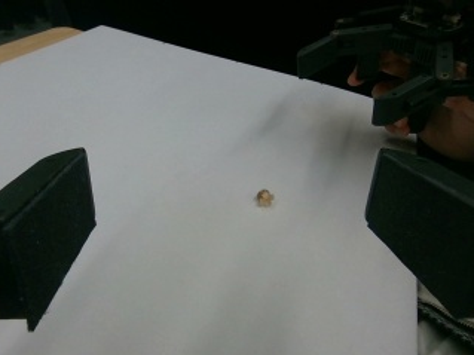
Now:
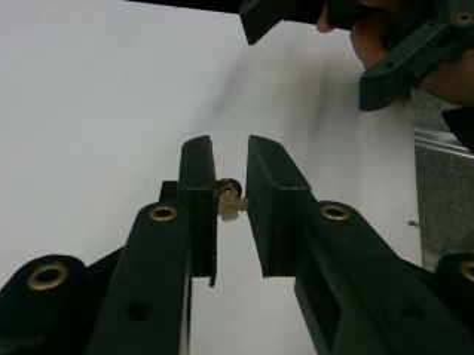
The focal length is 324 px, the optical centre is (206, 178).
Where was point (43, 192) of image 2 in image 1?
[125, 162]
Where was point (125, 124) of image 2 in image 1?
[191, 129]
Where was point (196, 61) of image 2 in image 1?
[249, 98]
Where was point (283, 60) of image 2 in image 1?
[317, 108]
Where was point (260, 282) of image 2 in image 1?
[288, 247]
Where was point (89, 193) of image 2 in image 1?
[160, 169]
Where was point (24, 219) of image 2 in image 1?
[109, 176]
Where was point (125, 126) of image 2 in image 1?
[190, 131]
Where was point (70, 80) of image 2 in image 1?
[150, 95]
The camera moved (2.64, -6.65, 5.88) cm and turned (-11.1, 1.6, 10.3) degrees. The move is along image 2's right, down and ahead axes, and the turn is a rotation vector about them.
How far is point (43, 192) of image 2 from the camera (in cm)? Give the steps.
Same point in image 1: (125, 162)
Lens distortion: small
With the camera's turn undone = (125, 162) rotated by (11.1, -1.6, -10.3) degrees = (106, 114)
Shift in y = 114 - 192 = -78 px
Pixels from centre = 114 - 178 = -64 px
Depth = (focal length * move down - pixels from centre * move ahead) / shift = (324 * (-6.65) - (-64) * 5.88) / (-78) = (-2154.6 - (-376.32)) / (-78) = -1778.28 / (-78) = 22.8 cm
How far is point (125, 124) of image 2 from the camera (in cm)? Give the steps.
Same point in image 1: (191, 129)
Lens distortion: small
With the camera's turn undone = (191, 129) rotated by (11.1, -1.6, -10.3) degrees = (166, 67)
Shift in y = 67 - 124 = -57 px
Pixels from centre = 67 - 178 = -111 px
Depth = (focal length * move down - pixels from centre * move ahead) / shift = (324 * (-6.65) - (-111) * 5.88) / (-57) = (-2154.6 - (-652.68)) / (-57) = -1501.92 / (-57) = 26.3 cm
